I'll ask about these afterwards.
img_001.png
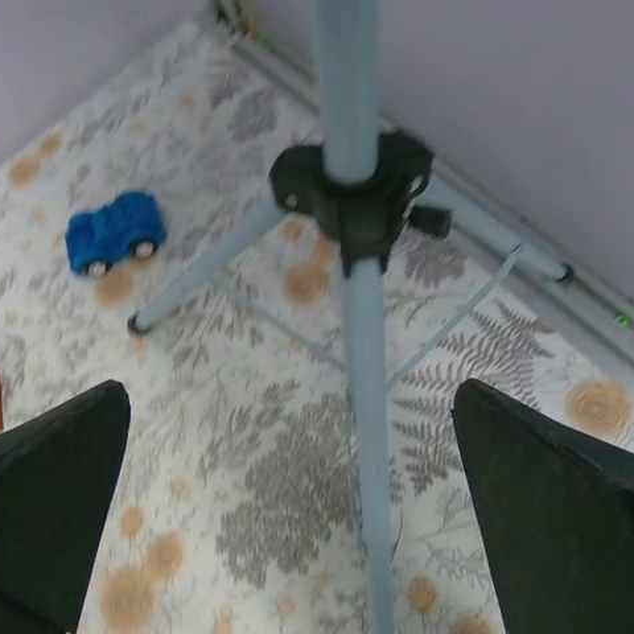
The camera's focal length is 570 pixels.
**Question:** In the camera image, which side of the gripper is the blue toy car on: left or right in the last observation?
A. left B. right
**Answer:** A.

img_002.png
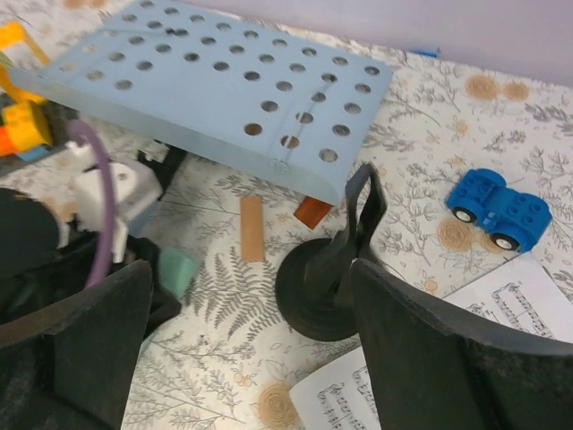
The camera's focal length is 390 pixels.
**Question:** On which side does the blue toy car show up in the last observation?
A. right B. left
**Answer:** A.

